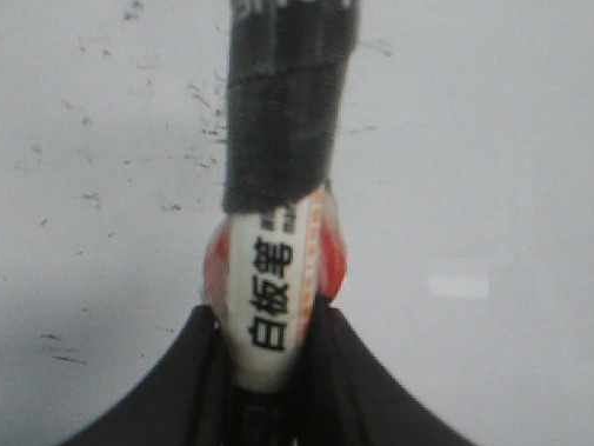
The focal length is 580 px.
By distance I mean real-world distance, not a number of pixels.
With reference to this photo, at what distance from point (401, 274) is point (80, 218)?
12.5 centimetres

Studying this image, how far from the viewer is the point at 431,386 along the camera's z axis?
0.265 meters

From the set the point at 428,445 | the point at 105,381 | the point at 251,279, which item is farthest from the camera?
the point at 105,381

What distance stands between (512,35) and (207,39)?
0.317ft

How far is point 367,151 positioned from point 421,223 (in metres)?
0.038

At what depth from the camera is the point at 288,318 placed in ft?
0.318

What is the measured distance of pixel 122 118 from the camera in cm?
19.0

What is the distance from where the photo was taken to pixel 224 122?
0.638ft

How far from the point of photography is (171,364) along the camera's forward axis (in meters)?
0.091

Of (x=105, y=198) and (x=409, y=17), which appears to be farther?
(x=105, y=198)

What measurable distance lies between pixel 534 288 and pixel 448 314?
0.116 ft

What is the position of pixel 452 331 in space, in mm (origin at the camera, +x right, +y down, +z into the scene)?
(66, 46, 249)

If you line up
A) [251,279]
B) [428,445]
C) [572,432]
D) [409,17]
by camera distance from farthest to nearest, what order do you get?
1. [572,432]
2. [409,17]
3. [251,279]
4. [428,445]

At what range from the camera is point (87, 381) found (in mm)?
250

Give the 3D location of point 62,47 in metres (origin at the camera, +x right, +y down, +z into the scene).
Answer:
(-0.073, -0.055, 0.177)

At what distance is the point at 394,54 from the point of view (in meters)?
0.187

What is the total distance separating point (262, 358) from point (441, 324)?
0.163 metres

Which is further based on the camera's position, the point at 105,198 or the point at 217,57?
the point at 105,198

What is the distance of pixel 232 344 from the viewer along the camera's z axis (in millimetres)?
101

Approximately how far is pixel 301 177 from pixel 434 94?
0.125 metres

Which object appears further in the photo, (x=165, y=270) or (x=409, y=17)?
(x=165, y=270)

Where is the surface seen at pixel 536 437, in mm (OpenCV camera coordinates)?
(115, 103, 287)

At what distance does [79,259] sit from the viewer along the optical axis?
0.713 feet
